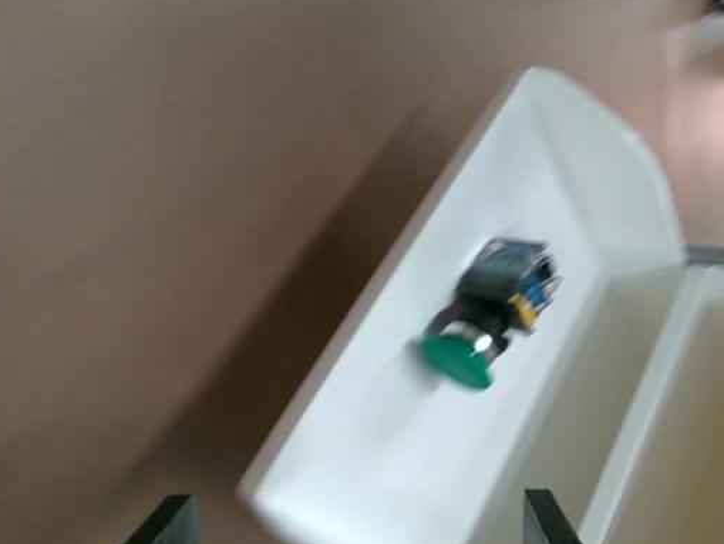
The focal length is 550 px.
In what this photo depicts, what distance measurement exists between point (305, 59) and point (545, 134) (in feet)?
0.47

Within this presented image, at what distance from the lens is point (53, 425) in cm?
24.1

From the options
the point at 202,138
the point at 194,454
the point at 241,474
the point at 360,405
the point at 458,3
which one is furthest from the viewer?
the point at 458,3

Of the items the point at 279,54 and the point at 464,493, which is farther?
the point at 464,493

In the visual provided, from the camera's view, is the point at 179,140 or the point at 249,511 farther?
the point at 249,511

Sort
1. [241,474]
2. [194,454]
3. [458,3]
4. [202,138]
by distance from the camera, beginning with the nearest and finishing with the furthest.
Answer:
[202,138] < [194,454] < [241,474] < [458,3]

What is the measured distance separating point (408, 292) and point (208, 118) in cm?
12.5

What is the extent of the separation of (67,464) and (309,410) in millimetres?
115

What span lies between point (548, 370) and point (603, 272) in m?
0.09

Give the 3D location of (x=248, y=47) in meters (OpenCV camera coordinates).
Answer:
(-0.055, -0.108, 0.275)

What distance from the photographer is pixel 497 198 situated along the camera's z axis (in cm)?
29.6

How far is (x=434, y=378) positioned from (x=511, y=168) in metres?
0.12

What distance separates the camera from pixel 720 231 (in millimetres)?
863

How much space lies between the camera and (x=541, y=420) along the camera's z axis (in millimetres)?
347

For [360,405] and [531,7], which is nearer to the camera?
[360,405]

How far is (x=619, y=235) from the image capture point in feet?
1.19

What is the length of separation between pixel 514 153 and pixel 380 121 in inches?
3.36

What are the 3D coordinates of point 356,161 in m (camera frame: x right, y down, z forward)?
(-0.003, -0.065, 0.330)

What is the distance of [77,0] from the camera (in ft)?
0.74

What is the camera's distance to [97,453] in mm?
255

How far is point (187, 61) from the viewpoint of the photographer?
257 millimetres

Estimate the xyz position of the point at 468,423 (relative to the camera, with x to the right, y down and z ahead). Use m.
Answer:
(0.061, 0.086, 0.307)

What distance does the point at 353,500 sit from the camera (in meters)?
0.25
